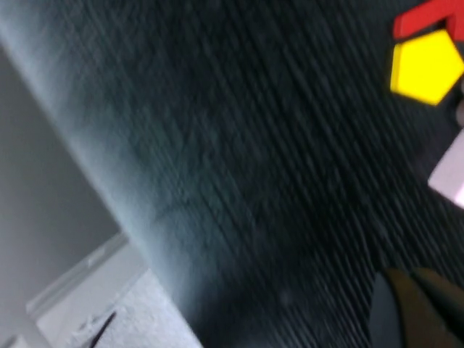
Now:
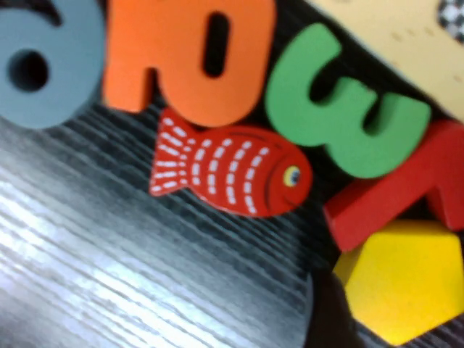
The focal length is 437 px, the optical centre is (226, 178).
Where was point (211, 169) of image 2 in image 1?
out of view
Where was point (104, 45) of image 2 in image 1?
out of view
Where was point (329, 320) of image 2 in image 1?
on the gripper
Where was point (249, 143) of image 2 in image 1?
out of view
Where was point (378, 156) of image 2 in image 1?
out of view
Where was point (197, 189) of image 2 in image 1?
out of view
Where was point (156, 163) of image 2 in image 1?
out of view
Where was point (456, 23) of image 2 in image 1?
out of view
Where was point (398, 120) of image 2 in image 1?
out of view
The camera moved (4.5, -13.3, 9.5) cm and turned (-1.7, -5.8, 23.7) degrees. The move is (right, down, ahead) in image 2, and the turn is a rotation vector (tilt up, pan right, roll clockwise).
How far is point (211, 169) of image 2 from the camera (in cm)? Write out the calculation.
Match in image 1: out of view, so can't triangulate
Estimated depth ≈ 11.1 cm
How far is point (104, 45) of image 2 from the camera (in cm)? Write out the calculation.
Match in image 1: out of view, so can't triangulate
Estimated depth ≈ 10.3 cm
